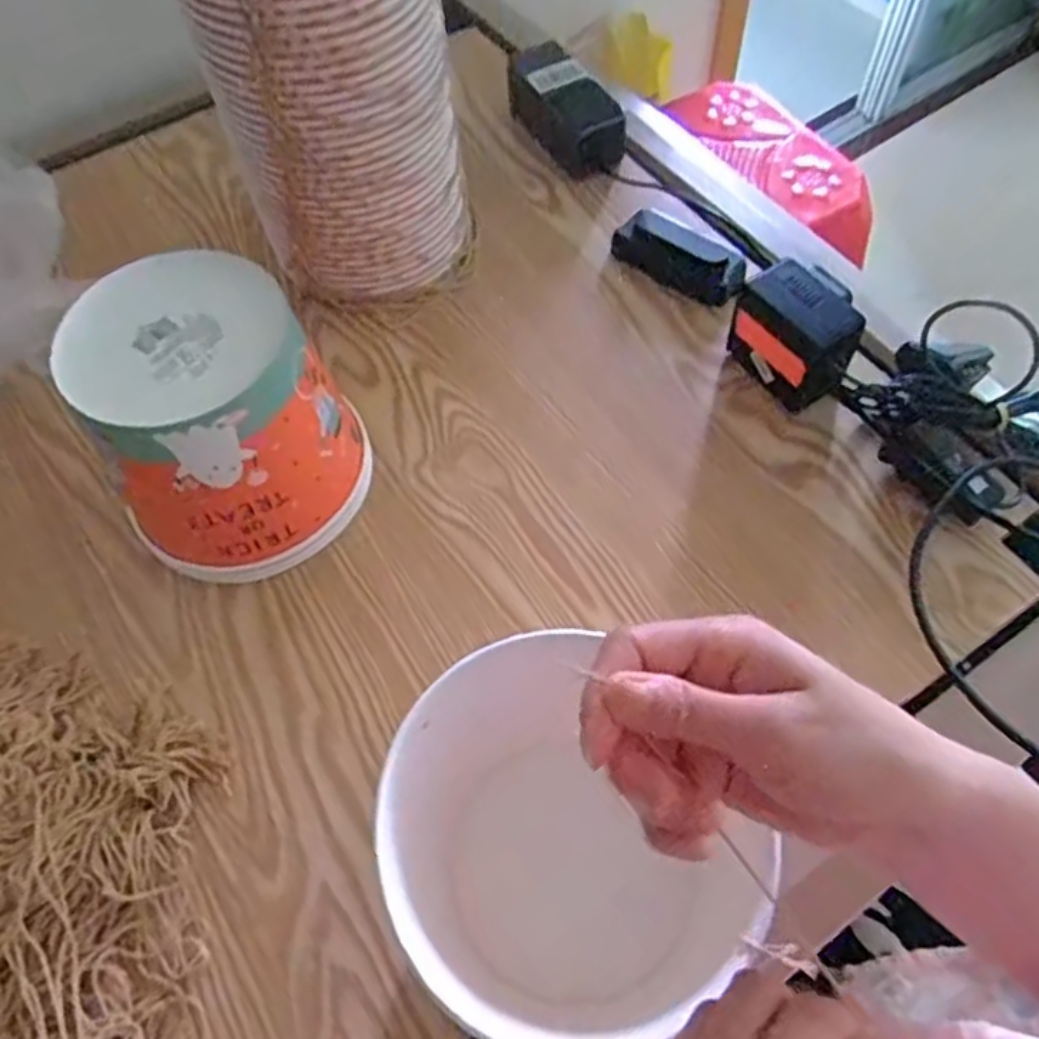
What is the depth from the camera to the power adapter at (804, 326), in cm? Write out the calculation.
Opposite edges: (743, 284), (843, 376)
Physical size across the view: about 9.6 cm
Size in pixels = sqrt((843 - 743)^2 + (376 - 284)^2) = 136 px
Focal length: about 820 px
Depth = focal length * physical size / size in pixels = 820 * 9.6 / 136 = 57.9 cm
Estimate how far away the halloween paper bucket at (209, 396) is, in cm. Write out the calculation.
Opposite edges: (132, 262), (299, 564)
Physical size across the view: about 21.6 cm
Size in pixels = sqrt((299 - 132)^2 + (564 - 262)^2) = 345 px
Depth = focal length * physical size / size in pixels = 820 * 21.6 / 345 = 51.3 cm
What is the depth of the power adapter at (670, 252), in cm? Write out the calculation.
Opposite edges: (618, 227), (741, 287)
Physical size across the view: about 11.0 cm
Size in pixels = sqrt((741 - 618)^2 + (287 - 227)^2) = 137 px
Depth = focal length * physical size / size in pixels = 820 * 11.0 / 137 = 65.8 cm
